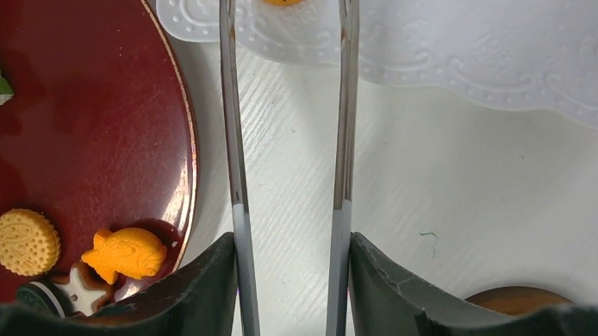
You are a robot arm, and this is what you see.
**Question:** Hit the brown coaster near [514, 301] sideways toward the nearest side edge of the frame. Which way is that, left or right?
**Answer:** right

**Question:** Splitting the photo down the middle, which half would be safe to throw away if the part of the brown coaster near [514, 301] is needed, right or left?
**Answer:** left

